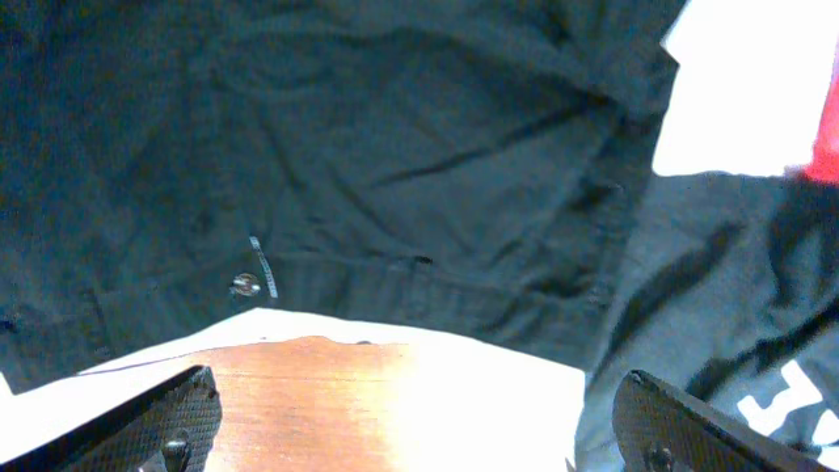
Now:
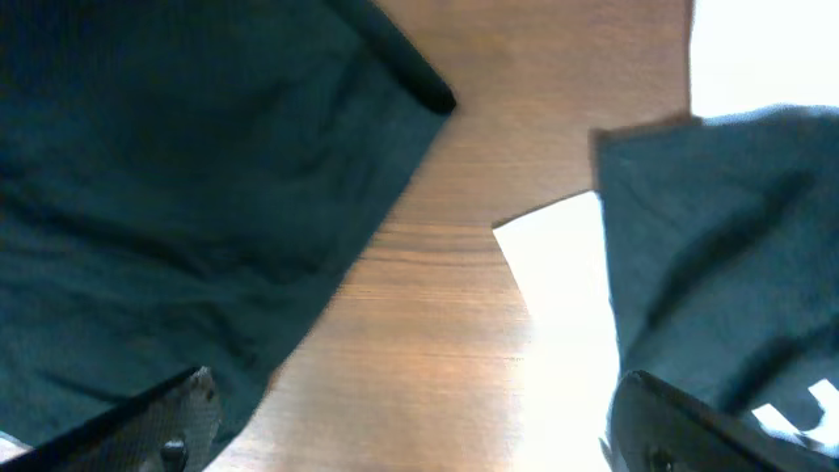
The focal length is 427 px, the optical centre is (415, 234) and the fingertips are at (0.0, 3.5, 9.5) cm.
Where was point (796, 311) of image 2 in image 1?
[729, 338]
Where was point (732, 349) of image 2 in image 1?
[679, 369]
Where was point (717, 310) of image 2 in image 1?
[669, 336]
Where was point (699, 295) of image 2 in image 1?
[655, 324]
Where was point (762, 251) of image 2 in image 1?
[705, 287]
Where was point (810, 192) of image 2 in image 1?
[740, 240]
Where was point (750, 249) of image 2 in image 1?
[697, 286]
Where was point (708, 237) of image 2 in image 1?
[664, 274]
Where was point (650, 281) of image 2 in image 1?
[617, 311]
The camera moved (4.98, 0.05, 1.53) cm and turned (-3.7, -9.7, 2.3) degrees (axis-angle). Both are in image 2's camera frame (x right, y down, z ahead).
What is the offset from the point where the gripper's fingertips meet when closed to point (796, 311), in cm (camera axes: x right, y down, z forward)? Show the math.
In image 1: (729, 338)
Lens distortion: small
Corrected for the turn = (729, 338) rotated by (3.7, 9.7, -2.3) degrees = (856, 307)
Disparity in x = 856 - 796 = 60 px
Pixels from centre = 856 - 415 = 441 px
Depth = (focal length · move right - pixels from centre · move ahead) / disparity = (427 · 4.98 - 441 · 1.53) / 60 = (2126.46 - 674.73) / 60 = 1451.73 / 60 = 24.2 cm
Right of the camera ≈ 21.9 cm
Down from the camera ≈ 4.4 cm
Offset = (right, down, depth) - fingertips = (21.9, 4.4, 24.2) - (0.0, 3.5, 9.5) = (21.9, 0.9, 14.7) cm
If I closed now, would that point be between the fingertips? no
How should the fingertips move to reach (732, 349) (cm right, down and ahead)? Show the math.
In image 1: (679, 369)
Lens distortion: small
Corrected for the turn = (679, 369) rotated by (3.7, 9.7, -2.3) degrees = (791, 342)
Disparity in x = 791 - 732 = 59 px
Pixels from centre = 791 - 415 = 376 px
Depth = (focal length · move right - pixels from centre · move ahead) / disparity = (427 · 4.98 - 376 · 1.53) / 59 = (2126.46 - 575.28) / 59 = 1551.18 / 59 = 26.3 cm
Right of the camera ≈ 19.7 cm
Down from the camera ≈ 7.2 cm
Offset = (right, down, depth) - fingertips = (19.7, 7.2, 26.3) - (0.0, 3.5, 9.5) = (19.7, 3.7, 16.8) cm
If I closed now, would that point be between the fingertips? no
